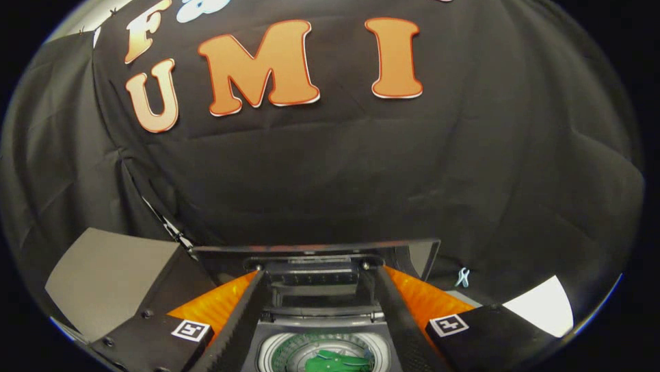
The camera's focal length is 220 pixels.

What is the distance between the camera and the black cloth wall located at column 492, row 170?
27.3 in.

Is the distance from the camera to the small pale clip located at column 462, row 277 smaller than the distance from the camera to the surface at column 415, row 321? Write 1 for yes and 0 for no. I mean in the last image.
0

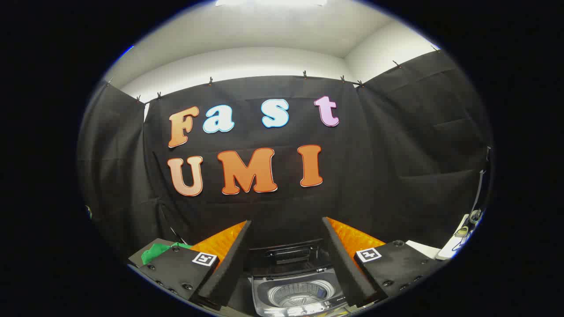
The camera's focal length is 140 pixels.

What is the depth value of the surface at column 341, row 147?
39.8 in.

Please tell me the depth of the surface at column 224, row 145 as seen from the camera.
33.8 in.

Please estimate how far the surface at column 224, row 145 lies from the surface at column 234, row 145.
2.6 in.

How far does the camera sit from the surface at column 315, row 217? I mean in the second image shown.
36.1 in.

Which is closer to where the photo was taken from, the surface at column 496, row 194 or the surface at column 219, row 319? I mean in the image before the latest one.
The surface at column 219, row 319.

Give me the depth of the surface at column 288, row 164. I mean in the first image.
28.2 in.

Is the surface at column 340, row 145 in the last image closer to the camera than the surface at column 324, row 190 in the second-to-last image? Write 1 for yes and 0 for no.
0

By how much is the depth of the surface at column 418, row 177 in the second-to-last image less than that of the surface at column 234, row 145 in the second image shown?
5.3 in.

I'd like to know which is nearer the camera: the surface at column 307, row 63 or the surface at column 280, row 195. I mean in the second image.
The surface at column 280, row 195.

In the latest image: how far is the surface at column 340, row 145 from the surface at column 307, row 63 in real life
45.9 in.

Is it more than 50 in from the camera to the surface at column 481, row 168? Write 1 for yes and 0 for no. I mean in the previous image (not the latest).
0

